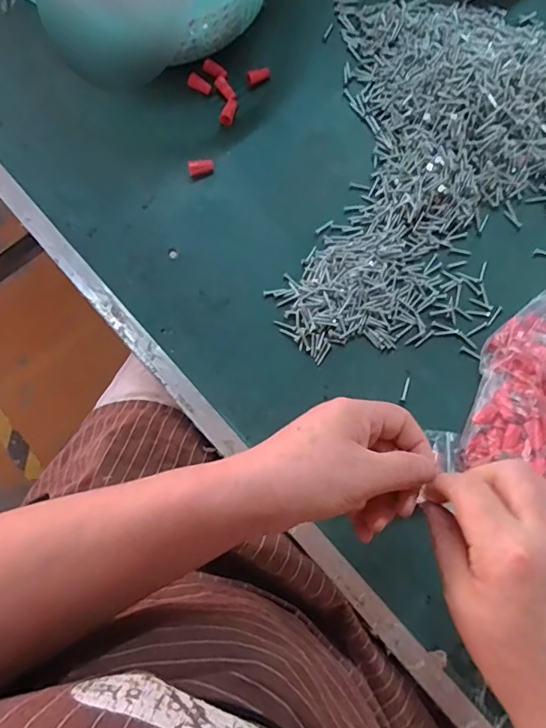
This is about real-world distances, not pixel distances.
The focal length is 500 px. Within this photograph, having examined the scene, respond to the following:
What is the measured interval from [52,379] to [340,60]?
1.031 m

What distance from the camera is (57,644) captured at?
279mm

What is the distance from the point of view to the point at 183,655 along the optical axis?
0.935 feet

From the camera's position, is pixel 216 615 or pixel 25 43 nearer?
pixel 216 615

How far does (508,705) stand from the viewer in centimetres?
24.3

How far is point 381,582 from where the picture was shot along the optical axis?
399 mm

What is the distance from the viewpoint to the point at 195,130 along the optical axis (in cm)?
46.4

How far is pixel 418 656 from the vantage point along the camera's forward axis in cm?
38.7

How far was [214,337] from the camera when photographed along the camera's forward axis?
0.435 m

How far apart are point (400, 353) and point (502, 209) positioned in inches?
6.57

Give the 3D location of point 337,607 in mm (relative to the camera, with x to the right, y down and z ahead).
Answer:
(50, 189, 385)

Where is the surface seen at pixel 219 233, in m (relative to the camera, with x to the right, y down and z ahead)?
(-0.049, -0.118, 0.450)

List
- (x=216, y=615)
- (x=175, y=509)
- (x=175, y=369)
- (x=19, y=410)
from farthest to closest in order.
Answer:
1. (x=19, y=410)
2. (x=175, y=369)
3. (x=216, y=615)
4. (x=175, y=509)

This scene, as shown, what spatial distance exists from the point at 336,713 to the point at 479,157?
1.466 feet

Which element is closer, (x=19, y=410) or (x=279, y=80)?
(x=279, y=80)

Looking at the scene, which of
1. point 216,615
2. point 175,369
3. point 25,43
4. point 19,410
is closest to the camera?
point 216,615

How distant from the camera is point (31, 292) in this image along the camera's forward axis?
1144mm

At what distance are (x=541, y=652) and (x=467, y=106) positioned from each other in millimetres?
415

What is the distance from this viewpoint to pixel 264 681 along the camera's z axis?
0.276m

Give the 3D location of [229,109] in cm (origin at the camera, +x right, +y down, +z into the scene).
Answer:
(-4.1, -23.8, 46.3)

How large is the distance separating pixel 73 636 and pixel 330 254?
1.109 ft

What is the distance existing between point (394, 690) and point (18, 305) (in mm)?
1100
